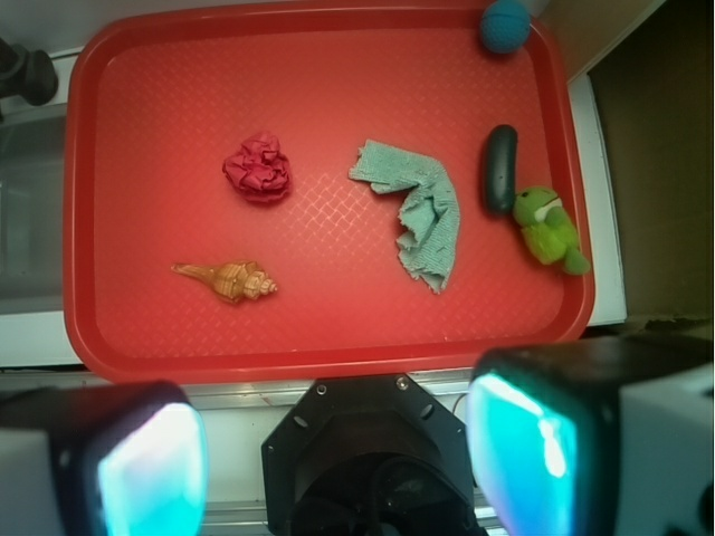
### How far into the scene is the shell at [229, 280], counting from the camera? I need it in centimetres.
25.9

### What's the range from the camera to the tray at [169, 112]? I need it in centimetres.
29.0

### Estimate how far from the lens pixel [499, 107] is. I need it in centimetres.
29.9

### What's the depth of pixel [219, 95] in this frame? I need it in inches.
11.5

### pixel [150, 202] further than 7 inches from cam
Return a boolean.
true

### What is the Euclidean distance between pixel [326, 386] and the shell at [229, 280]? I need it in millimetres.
104

